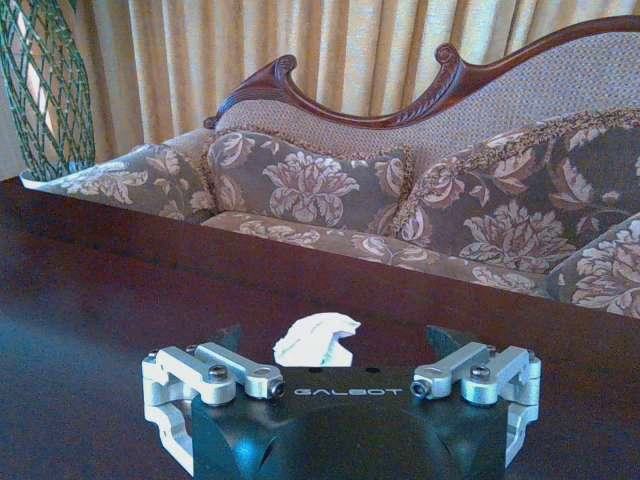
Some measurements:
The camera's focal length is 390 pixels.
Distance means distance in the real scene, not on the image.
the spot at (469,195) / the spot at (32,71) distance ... 6ft
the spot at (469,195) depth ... 4ft
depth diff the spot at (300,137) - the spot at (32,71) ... -1ft
